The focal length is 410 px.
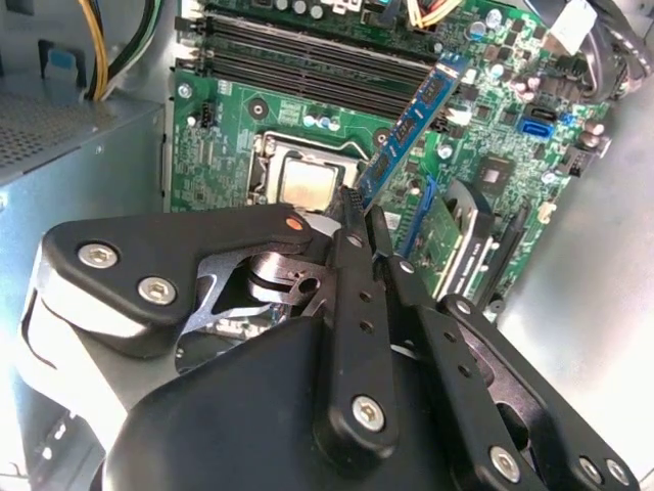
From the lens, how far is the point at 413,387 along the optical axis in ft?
0.28

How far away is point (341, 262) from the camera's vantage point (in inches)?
4.29

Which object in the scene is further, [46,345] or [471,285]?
[471,285]

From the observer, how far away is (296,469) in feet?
0.20

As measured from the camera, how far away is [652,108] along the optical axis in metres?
0.20

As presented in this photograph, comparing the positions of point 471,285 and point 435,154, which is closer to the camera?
point 435,154

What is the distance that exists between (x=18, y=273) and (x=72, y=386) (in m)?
0.10

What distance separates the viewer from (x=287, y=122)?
241mm

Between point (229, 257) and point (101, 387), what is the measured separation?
0.127 feet

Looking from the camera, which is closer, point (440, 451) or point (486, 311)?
point (440, 451)

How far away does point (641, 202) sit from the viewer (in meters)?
0.20

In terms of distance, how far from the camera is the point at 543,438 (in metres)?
0.09

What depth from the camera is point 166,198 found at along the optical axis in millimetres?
278

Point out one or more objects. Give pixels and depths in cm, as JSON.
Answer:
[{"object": "memory stick", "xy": [411, 122], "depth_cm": 15.8}]

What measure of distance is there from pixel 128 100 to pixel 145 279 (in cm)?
20.7

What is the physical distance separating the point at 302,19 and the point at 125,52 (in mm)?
97

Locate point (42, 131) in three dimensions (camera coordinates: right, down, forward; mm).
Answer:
(-124, -48, 175)

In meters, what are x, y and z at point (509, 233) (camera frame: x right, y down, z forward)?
(0.117, -0.006, 0.258)
